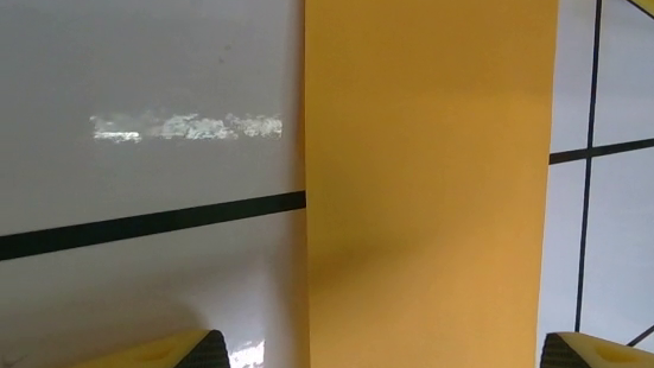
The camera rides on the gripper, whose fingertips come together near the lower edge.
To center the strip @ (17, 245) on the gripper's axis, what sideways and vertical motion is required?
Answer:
I'd say 0.059 metres to the left and 0.031 metres up.
